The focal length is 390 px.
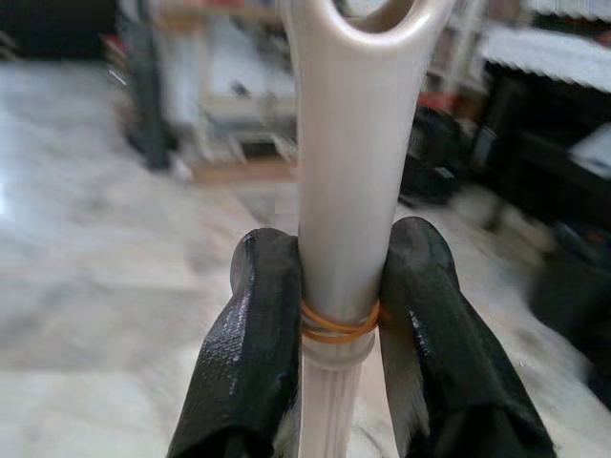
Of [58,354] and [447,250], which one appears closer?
[447,250]

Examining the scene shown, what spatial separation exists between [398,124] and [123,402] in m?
1.034

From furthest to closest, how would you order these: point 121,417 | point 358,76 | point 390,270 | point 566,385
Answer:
1. point 566,385
2. point 121,417
3. point 390,270
4. point 358,76

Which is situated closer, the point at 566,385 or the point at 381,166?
the point at 381,166

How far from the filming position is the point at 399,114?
69 mm

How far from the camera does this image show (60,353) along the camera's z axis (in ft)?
3.175

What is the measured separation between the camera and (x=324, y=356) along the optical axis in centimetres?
9.7

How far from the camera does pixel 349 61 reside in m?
0.060

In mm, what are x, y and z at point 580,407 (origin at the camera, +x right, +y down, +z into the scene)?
(702, 467, 1008)

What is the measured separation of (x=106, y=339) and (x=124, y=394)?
174mm

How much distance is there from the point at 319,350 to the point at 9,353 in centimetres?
117.1

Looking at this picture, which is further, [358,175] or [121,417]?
[121,417]

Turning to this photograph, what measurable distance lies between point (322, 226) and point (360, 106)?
0.026 meters

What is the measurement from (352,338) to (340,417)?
1.84 inches

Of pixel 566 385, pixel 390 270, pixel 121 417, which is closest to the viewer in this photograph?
pixel 390 270

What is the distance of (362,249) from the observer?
0.081 m

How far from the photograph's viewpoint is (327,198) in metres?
0.076

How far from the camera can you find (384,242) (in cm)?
8.6

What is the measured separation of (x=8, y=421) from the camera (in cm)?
85.1

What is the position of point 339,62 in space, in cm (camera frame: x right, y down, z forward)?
(0.5, -2.6, 6.1)

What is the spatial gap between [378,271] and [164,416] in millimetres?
967

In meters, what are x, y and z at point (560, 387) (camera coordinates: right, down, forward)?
(0.678, 0.434, 1.051)

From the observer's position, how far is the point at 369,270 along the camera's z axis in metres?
0.086
